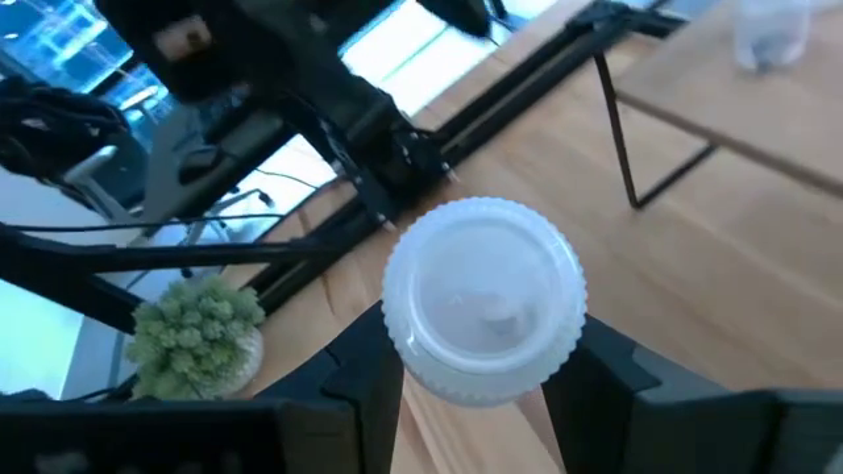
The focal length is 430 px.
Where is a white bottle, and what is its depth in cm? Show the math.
Pixel: (486, 298)
Edges: (394, 347), (573, 251)
Size in pixels = sqrt((573 - 394)^2 + (347 - 251)^2) = 203 px
Physical size ≈ 3.5 cm
Depth = focal length * physical size / size in pixels = 430 * 3.5 / 203 = 7.4 cm
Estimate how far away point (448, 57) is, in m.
2.53
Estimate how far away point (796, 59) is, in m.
0.25
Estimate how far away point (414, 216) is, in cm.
56.5
